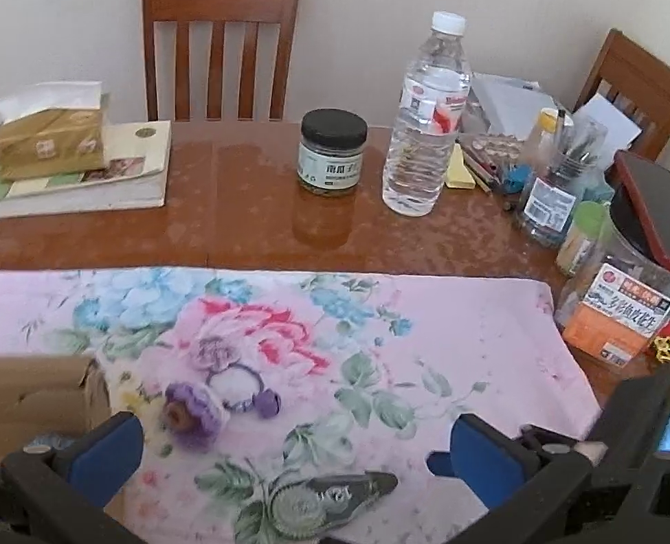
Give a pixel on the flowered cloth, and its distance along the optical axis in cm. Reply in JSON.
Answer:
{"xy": [475, 345], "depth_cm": 43.0}

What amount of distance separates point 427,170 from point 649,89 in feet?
3.22

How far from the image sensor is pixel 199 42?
115.3 cm

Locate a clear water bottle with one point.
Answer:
[424, 125]

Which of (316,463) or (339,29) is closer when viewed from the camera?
(316,463)

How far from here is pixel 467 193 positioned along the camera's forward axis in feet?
2.02

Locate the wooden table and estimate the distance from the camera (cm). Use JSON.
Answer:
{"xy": [233, 221], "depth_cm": 51.4}

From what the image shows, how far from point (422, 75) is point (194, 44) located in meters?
0.89

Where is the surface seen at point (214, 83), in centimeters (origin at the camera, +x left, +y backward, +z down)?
(29.7, -121.1, -48.0)

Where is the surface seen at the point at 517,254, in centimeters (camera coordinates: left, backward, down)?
(-20.0, -54.0, -2.1)

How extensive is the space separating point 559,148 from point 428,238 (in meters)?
0.18

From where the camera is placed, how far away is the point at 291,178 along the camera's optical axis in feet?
1.93

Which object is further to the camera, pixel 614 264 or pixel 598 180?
pixel 598 180

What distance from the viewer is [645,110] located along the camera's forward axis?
109.6 cm

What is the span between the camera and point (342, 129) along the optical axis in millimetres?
528

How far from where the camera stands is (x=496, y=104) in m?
1.13

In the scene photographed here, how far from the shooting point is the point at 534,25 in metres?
1.26

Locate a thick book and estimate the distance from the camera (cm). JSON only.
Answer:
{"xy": [75, 187], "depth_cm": 47.9}

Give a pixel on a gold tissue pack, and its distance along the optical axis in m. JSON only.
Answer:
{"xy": [48, 139], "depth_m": 0.469}

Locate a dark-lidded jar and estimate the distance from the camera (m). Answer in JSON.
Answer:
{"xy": [333, 152], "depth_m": 0.528}

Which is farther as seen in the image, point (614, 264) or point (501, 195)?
point (501, 195)

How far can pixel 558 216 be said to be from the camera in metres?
0.53

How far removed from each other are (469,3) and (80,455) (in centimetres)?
141.6
